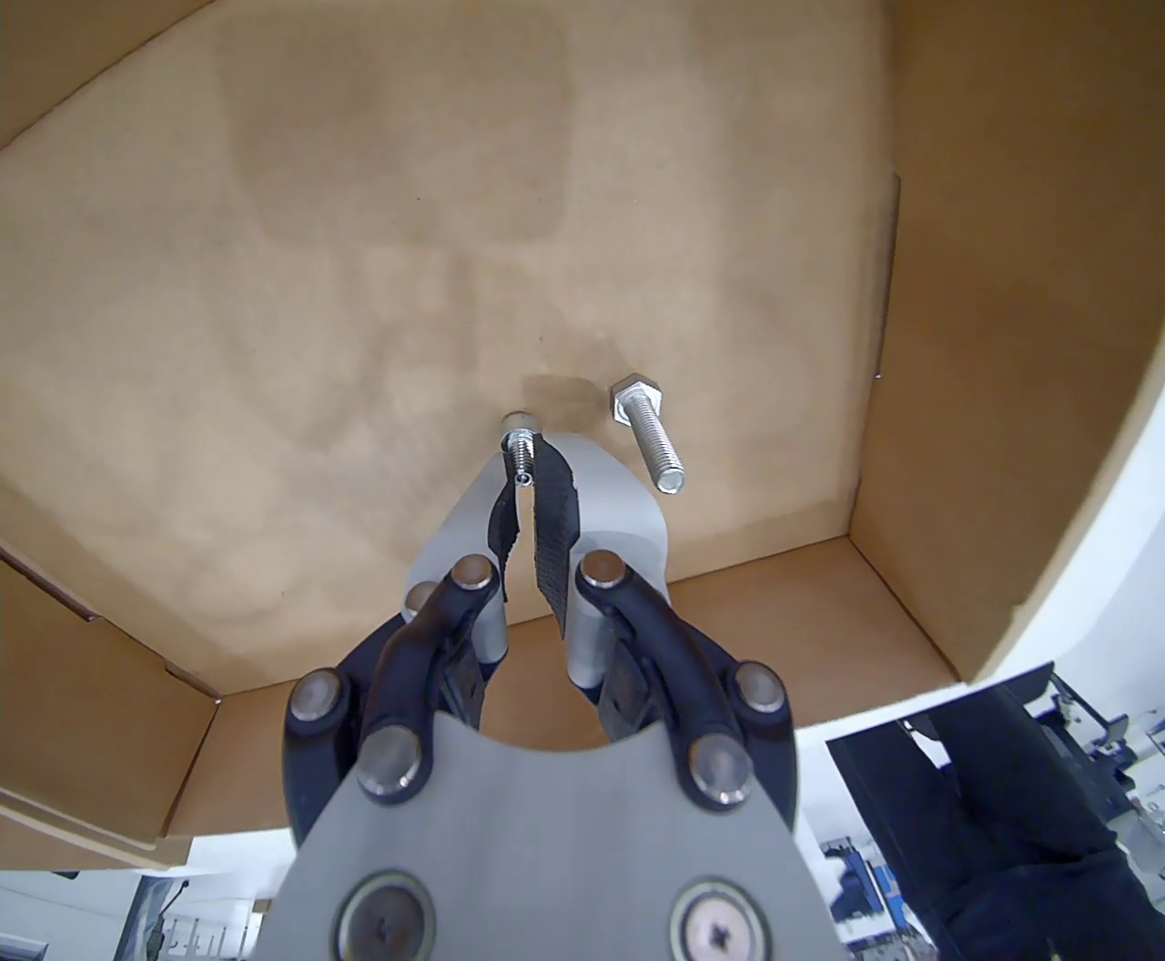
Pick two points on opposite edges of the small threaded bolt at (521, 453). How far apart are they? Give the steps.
Actual size ≈ 2.1 cm
Edge pixels: (521, 411), (521, 486)
Apparent size = 486 − 411 = 75 px
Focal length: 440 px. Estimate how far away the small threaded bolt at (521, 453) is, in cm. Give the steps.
Distance from the camera = focal length × actual size ÷ apparent size = 440 × 2.1 ÷ 75 = 12.3 cm
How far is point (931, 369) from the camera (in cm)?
10.4
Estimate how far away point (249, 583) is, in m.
0.163
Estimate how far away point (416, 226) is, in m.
0.096
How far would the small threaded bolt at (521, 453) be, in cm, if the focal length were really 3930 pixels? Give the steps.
Distance from the camera = focal length × actual size ÷ apparent size = 3930 × 2.1 ÷ 75 = 110.0 cm
